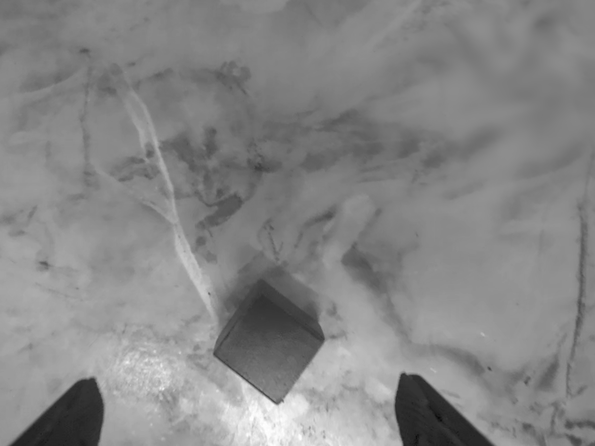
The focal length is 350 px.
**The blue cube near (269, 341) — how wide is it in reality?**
approximately 3.2cm

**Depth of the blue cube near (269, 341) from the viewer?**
approximately 12.8cm

